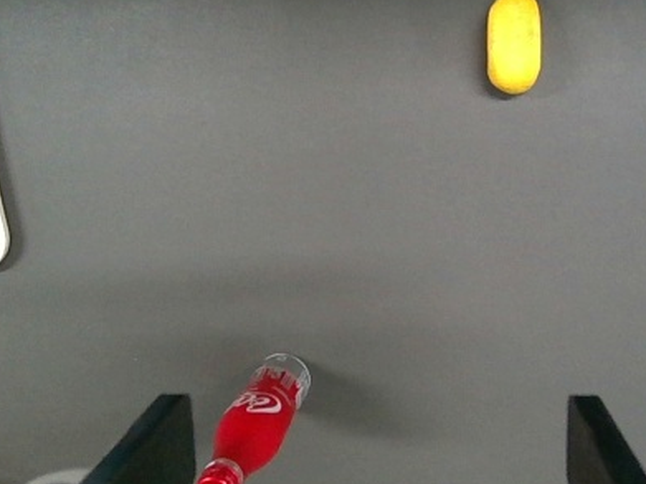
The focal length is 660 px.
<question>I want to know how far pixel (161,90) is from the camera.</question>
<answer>0.591 m</answer>
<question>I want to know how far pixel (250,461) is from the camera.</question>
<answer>0.501 m</answer>
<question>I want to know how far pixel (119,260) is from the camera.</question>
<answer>0.635 m</answer>
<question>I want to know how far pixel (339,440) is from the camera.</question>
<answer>0.642 m</answer>
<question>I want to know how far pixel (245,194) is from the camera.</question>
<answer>0.600 m</answer>
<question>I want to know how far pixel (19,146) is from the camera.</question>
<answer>0.625 m</answer>
